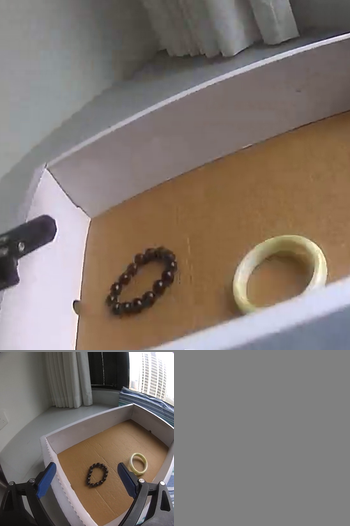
**How much extra distance from the camera does the point at x=147, y=5 have compared with the point at x=132, y=133, in cm? Just the number.**
39.8

**How much extra distance from the camera does the point at x=90, y=207 have compared with the point at x=342, y=222, in cm? Just the number.**
18.2

**How much extra distance from the camera does the point at x=142, y=177 have compared with the point at x=328, y=73, in cm? Just the number.**
7.2

**Along the viewing direction, how far away is the point at x=122, y=80, in cm? Just the number.**
94.4

**Could you tell me how far apart the point at x=122, y=80 and the point at x=342, y=222 really are, in cm? Just the number.**
73.8

